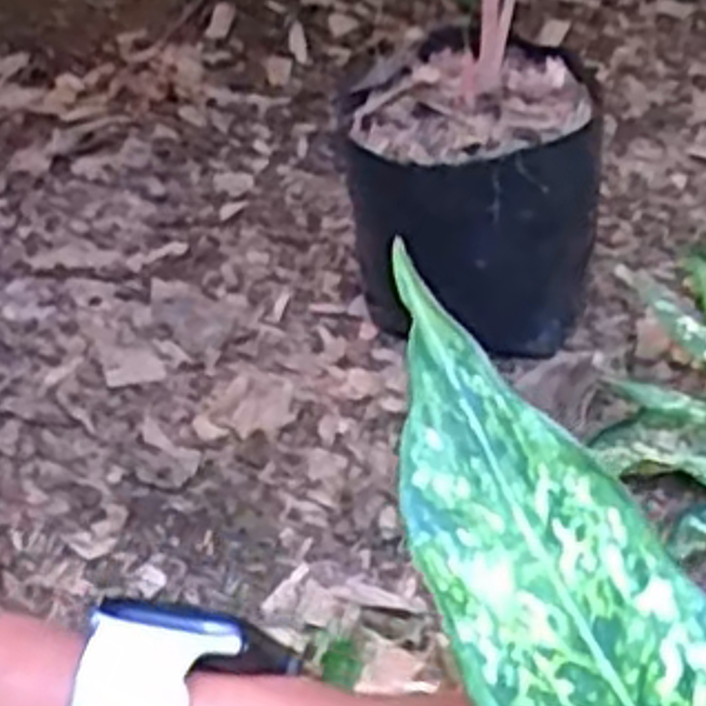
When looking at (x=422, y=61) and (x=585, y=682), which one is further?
(x=422, y=61)

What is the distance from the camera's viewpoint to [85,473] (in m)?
0.573

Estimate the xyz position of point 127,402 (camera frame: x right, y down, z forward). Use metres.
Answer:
(-0.108, 0.024, 0.612)

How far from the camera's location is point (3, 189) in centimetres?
78.1

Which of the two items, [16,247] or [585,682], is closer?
[585,682]

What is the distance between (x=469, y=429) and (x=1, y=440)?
391 millimetres

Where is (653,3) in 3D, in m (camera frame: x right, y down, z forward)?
(0.209, -0.243, 0.868)

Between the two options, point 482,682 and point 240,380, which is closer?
point 482,682

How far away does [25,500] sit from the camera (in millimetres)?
558

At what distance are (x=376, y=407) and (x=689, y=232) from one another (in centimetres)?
21.2

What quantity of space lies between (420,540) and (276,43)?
0.695m

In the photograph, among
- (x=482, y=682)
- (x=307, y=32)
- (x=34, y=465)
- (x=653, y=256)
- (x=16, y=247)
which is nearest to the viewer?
(x=482, y=682)

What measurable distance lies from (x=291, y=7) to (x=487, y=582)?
2.431ft

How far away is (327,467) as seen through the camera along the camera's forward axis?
57.1cm

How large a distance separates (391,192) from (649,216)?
0.647ft

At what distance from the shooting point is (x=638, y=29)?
848 mm

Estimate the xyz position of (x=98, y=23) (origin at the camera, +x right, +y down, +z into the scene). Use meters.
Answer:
(-0.185, -0.241, 0.929)

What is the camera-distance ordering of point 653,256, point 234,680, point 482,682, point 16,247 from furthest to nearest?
1. point 16,247
2. point 653,256
3. point 234,680
4. point 482,682

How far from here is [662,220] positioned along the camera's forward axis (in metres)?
0.693

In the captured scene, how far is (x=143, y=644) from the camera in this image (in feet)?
0.871

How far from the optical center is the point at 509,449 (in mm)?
256

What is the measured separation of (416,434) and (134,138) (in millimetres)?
598

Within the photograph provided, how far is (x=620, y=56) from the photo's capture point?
830 millimetres
